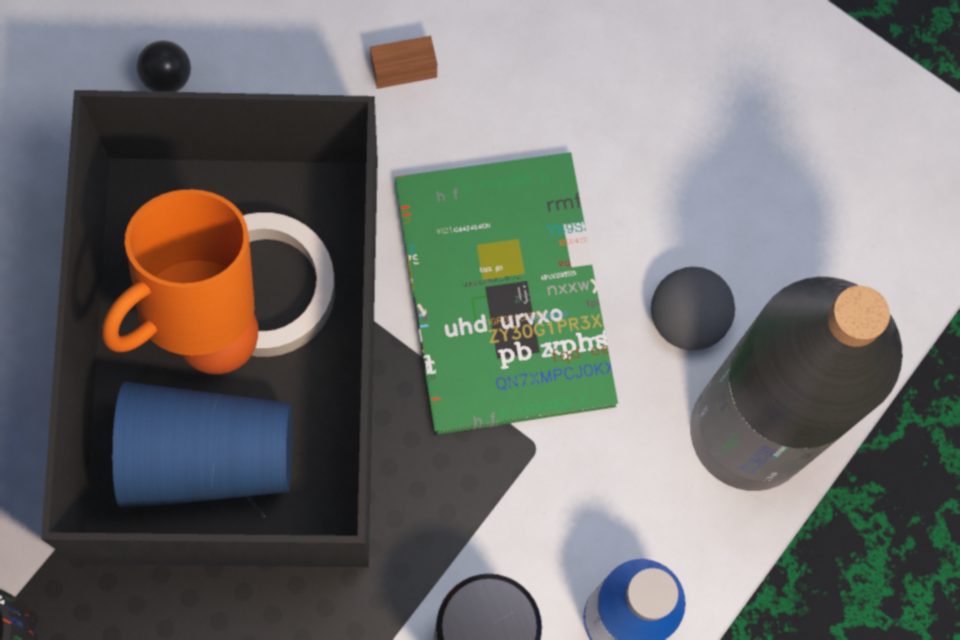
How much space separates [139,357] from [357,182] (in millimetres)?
202

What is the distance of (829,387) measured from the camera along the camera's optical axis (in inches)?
38.04

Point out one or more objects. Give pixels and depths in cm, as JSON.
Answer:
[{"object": "bottle", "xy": [635, 603], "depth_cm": 103.2}]

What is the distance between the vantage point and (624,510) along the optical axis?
3.951ft

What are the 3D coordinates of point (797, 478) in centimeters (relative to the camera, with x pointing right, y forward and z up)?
(22.5, 121.5, -11.2)

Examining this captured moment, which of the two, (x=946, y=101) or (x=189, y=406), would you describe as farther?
(x=946, y=101)

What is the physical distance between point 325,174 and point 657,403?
294mm

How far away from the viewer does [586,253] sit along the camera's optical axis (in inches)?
48.80

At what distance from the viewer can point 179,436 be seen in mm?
1121

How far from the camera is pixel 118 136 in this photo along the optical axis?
1.212 meters

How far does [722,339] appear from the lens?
1240 millimetres

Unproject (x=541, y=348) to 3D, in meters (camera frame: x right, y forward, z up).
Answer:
(0.044, 1.219, -0.020)

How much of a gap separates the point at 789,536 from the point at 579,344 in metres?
0.199

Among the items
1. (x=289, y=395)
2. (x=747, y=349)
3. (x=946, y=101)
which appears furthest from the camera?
(x=946, y=101)

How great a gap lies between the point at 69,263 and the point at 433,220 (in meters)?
0.267

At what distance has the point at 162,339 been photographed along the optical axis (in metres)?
1.117

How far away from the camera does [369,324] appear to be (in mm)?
1108
